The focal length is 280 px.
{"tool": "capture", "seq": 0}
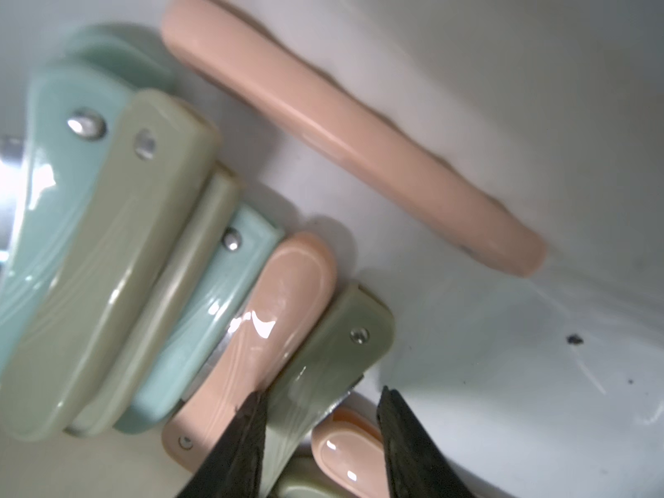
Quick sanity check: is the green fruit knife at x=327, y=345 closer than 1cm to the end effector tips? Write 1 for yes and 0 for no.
0

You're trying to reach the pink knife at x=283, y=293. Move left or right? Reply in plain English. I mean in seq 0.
My answer: left.

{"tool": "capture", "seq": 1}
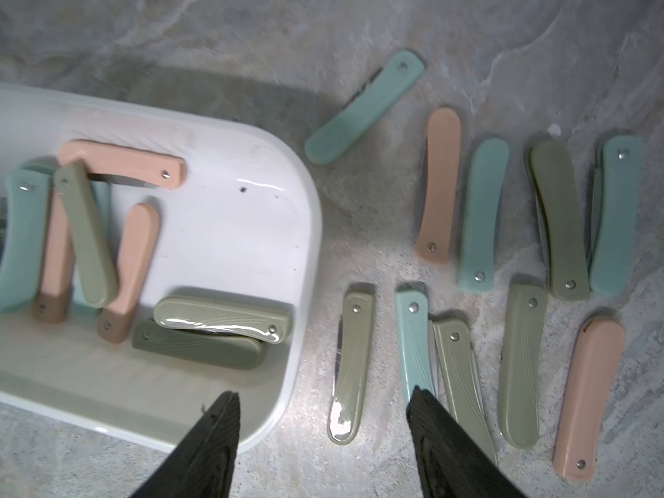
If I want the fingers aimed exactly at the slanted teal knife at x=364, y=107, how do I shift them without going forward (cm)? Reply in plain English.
Approximately 3.1cm right and 8.1cm up.

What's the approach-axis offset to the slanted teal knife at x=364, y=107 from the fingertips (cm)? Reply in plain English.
15.6cm along the approach axis.

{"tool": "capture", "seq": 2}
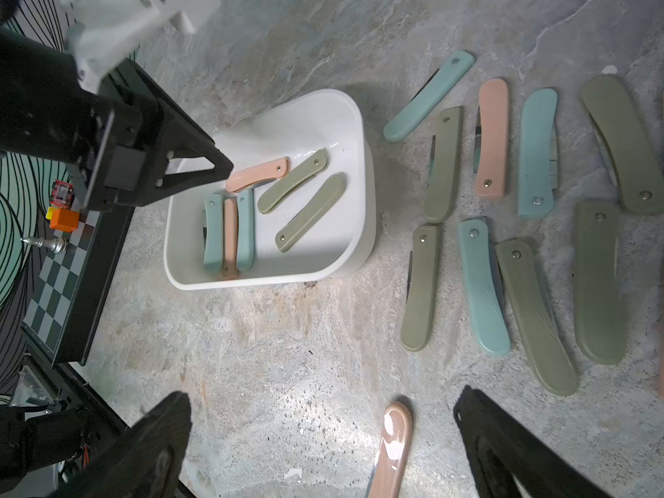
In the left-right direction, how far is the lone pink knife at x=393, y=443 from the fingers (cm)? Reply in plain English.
Roughly 5.9cm right.

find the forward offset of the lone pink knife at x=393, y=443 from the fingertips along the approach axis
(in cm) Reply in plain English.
Close to 7.2cm.

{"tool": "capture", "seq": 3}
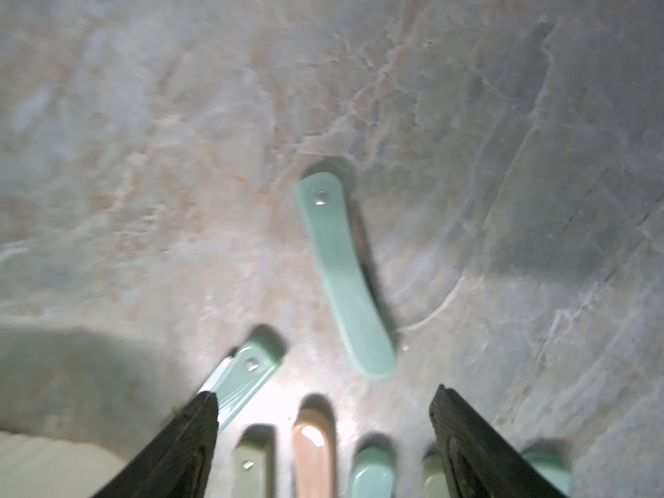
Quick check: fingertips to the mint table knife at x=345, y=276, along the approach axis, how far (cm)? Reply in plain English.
The mint table knife at x=345, y=276: 5.6cm.

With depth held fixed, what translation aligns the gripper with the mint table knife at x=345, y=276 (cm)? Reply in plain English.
1.3cm right and 1.3cm up, then it's aligned.

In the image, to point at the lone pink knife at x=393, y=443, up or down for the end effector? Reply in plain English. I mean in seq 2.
Down, toward the lone pink knife at x=393, y=443.

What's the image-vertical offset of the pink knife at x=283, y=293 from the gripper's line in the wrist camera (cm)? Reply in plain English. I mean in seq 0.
I'd say 3.7cm up.

